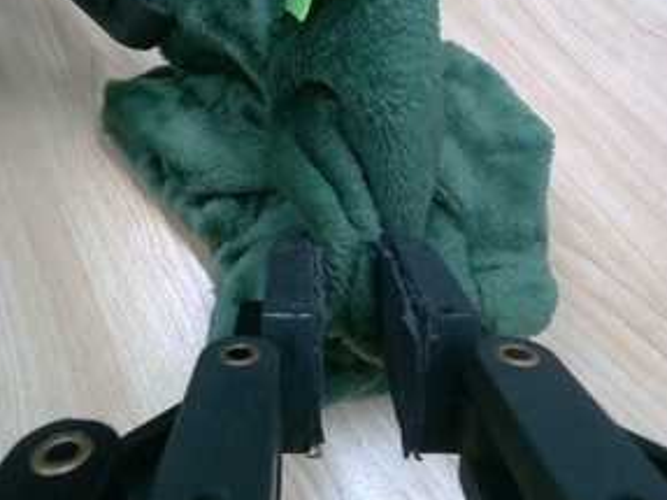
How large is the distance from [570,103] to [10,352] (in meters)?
0.25

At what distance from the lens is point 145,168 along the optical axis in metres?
0.18

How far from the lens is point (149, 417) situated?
0.15 m

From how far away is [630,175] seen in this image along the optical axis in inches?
8.92

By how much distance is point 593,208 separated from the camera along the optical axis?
21.4cm

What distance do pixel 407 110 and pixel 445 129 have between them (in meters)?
0.05

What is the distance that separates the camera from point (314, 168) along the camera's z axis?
0.382 ft

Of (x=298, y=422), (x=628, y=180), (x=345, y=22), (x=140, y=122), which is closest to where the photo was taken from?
(x=298, y=422)

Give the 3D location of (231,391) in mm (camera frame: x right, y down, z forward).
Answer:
(-13, 17, 62)

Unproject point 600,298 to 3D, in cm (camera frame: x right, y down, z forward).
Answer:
(9.8, 1.8, 19.3)

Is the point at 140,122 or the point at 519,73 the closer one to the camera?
the point at 140,122

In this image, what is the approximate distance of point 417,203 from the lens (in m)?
0.11

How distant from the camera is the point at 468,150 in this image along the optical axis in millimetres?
152

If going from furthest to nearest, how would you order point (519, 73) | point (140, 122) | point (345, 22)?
point (519, 73), point (140, 122), point (345, 22)

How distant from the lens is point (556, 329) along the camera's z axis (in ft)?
0.60

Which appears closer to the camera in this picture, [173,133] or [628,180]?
[173,133]

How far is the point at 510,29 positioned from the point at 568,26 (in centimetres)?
3.5

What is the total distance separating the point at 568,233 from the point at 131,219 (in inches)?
6.67

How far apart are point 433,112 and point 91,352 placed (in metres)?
0.12

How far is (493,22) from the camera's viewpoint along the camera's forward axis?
0.27m

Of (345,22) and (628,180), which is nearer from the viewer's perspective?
(345,22)

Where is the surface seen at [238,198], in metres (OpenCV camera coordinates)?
(-0.033, -0.018, 0.172)

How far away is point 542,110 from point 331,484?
19.0 cm
